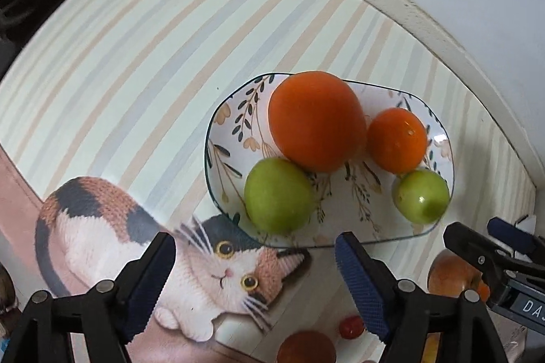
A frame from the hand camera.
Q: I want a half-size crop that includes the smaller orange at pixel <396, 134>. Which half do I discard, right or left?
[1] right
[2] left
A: [2]
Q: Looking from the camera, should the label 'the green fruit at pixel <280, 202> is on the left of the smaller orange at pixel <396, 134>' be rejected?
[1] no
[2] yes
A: [1]
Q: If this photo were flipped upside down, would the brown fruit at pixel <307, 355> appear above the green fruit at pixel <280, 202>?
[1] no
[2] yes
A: [2]
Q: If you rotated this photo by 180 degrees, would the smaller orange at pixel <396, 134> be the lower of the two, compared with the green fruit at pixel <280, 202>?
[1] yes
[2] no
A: [1]
